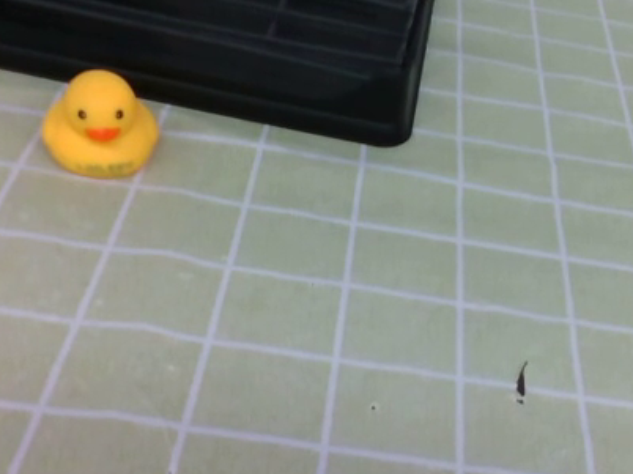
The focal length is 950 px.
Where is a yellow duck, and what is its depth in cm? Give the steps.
Position in the image: (99, 133)
Opposite edges: (61, 99), (145, 162)
Span in the image = sqrt((145 - 61)**2 + (162 - 99)**2) = 105 px
Real span ~ 4.3 cm
Depth = focal length * real span / span in the image = 950 * 4.3 / 105 = 38.9 cm
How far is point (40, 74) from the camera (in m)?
0.460
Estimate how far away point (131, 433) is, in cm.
32.8
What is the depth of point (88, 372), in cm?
34.3
